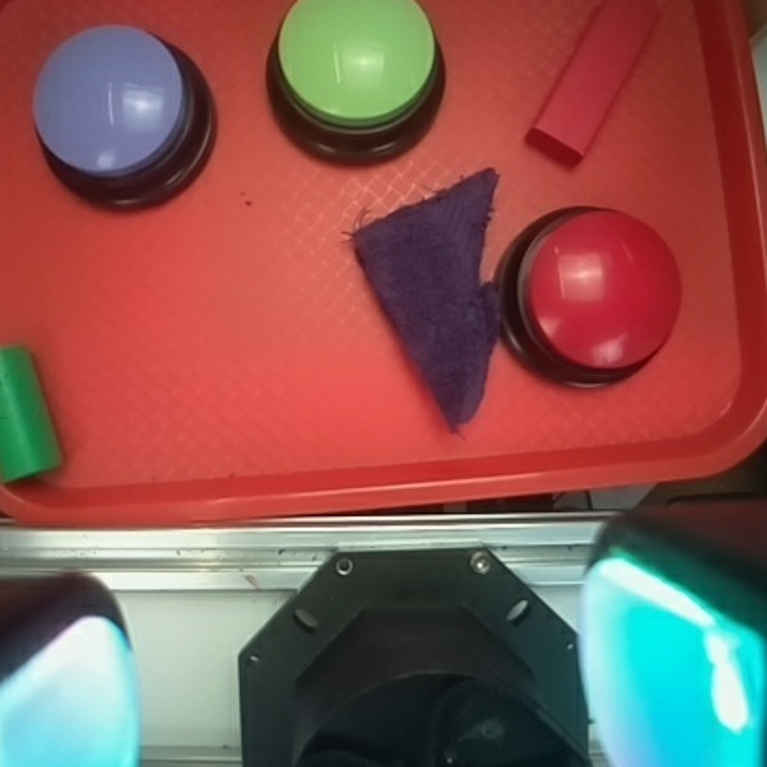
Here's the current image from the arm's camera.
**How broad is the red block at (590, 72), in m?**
0.030m.

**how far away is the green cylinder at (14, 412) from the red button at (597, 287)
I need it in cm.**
27.2cm.

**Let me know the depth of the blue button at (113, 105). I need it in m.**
0.273m.

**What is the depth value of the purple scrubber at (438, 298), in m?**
0.288m.

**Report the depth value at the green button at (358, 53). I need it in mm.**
275mm.

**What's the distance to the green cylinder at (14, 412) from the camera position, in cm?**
27.6cm.

